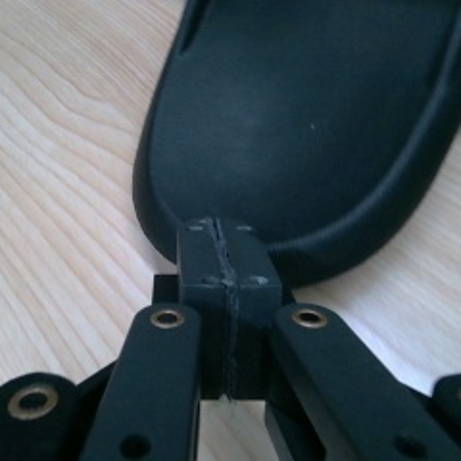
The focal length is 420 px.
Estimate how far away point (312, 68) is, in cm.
11.4
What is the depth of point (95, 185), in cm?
16.0
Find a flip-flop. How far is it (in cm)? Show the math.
Location: (314, 91)
Edge pixels: (141, 143), (448, 143)
Size in the image = 448 - 141 = 307 px
Real size ≈ 8.0 cm
Distance from the camera = focal length · real size / size in the image = 420 · 8.0 / 307 = 10.9 cm
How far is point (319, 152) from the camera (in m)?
0.10
